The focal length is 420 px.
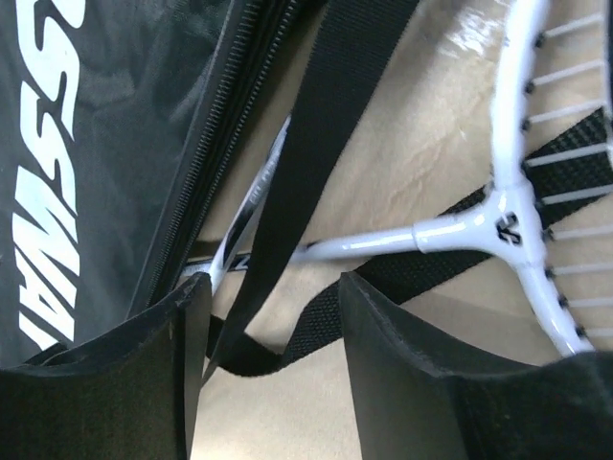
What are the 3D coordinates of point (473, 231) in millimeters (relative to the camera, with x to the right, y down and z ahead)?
(43, 0, 111)

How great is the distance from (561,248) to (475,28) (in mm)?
60

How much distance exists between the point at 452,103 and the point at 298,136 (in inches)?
1.68

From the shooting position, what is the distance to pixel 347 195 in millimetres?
140

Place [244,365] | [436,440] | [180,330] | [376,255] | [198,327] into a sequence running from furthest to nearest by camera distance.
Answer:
[244,365]
[376,255]
[198,327]
[180,330]
[436,440]

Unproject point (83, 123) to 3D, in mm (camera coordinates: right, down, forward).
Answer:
(-97, -47, 175)

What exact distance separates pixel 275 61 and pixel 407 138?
0.152ft

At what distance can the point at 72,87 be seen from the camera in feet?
0.57

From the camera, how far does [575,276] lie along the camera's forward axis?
11.3cm

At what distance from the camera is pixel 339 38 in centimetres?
10.6

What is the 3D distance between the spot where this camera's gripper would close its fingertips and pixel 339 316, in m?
0.03

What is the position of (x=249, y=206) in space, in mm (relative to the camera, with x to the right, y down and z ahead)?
(-20, -8, 141)

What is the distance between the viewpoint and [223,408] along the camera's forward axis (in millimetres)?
229

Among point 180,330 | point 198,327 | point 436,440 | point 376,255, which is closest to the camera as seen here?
point 436,440

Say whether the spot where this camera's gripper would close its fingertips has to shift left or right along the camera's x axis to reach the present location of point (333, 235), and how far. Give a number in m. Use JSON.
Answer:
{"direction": "right", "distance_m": 0.021}

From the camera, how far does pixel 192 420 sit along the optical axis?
11.1 cm

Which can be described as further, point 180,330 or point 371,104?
point 371,104

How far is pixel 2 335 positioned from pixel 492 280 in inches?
13.52

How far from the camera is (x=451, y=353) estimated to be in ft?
0.25

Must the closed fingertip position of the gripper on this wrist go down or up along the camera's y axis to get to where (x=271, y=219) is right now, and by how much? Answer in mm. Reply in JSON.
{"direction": "up", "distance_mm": 21}

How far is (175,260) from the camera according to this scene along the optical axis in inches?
6.77

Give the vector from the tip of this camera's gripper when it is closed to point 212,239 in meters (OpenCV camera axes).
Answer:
(-0.029, -0.014, 0.025)

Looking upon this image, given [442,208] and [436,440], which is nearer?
[436,440]

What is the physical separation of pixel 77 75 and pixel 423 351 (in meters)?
0.17

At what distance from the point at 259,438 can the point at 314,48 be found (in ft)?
0.65

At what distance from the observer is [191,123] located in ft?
0.48

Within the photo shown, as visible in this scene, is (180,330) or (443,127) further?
(443,127)
